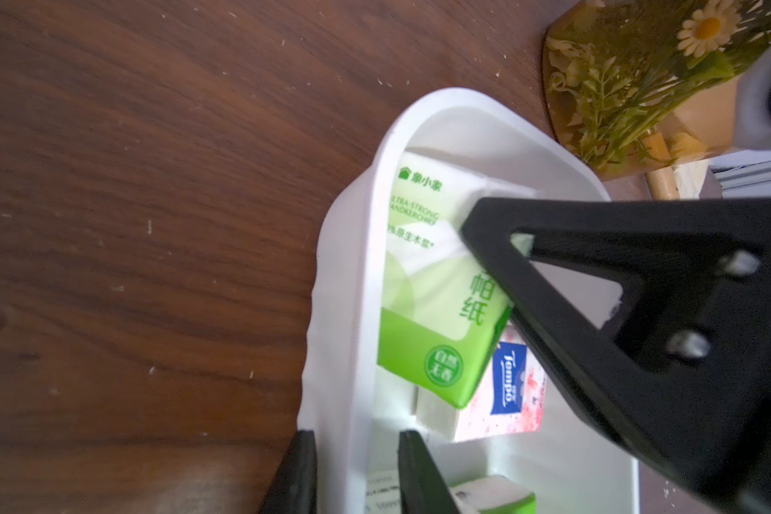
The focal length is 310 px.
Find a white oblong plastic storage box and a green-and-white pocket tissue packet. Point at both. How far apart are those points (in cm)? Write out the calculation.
White oblong plastic storage box: at (456, 125), depth: about 10.9 cm
Green-and-white pocket tissue packet: at (444, 302), depth: about 9.9 cm
Difference across the image: about 5.7 cm
Depth difference = 10.9 - 9.9 = 1.0 cm
Total distance = sqrt(difference across the image^2 + depth difference^2) = sqrt(5.7^2 + 1.0^2) = 5.8 cm
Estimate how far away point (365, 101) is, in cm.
16.2
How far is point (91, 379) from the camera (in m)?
0.097
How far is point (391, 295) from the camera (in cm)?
9.8
